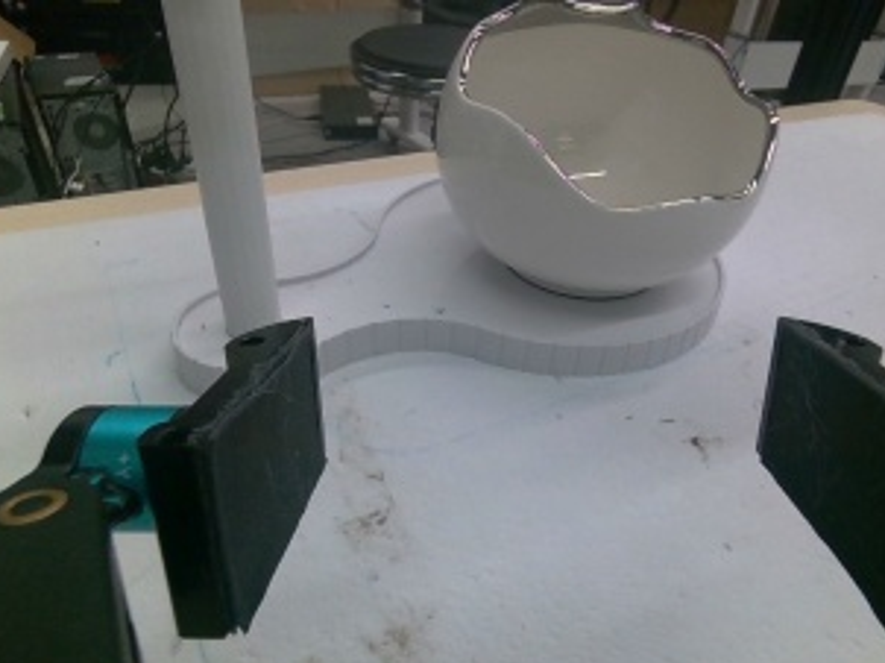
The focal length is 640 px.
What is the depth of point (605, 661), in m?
0.165
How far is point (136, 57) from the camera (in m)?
2.378
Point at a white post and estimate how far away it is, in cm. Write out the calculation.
Pixel: (224, 177)
Endpoints: (197, 168), (260, 156)
Apparent size = sqrt((260 - 197)**2 + (168 - 156)**2) = 64 px
Real size ~ 1.9 cm
Distance from the camera = focal length * real size / apparent size = 640 * 1.9 / 64 = 19.0 cm
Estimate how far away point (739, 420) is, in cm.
24.4
